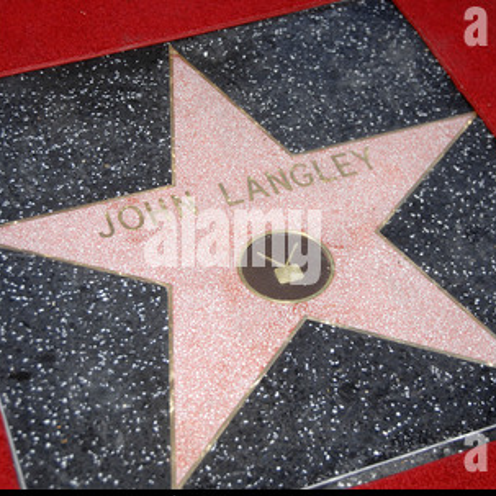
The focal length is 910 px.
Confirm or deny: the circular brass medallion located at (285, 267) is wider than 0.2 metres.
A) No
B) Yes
A

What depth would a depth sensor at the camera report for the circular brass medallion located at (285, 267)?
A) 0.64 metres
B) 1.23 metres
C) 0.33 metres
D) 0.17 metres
B

